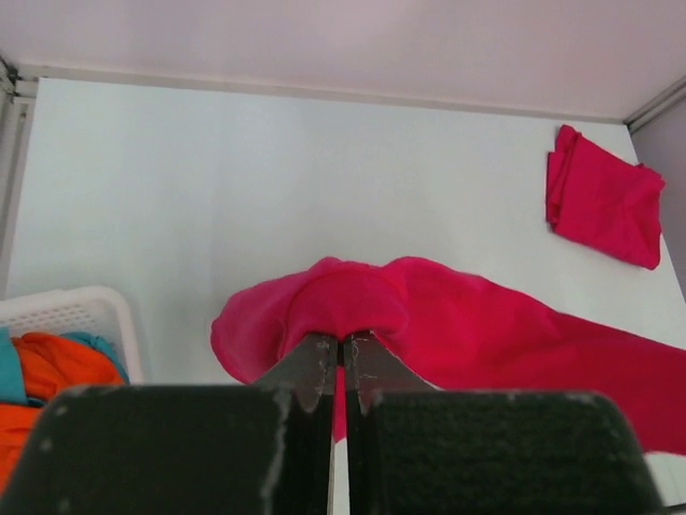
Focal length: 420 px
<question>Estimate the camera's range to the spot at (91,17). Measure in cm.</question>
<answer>about 56.7 cm</answer>
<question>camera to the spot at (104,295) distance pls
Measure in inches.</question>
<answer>about 17.9 in</answer>
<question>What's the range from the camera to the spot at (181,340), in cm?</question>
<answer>about 55.6 cm</answer>
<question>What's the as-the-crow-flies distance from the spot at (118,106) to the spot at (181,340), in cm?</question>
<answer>about 37.6 cm</answer>
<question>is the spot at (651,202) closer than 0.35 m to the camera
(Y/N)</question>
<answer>N</answer>
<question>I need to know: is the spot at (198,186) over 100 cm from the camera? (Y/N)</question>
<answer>N</answer>
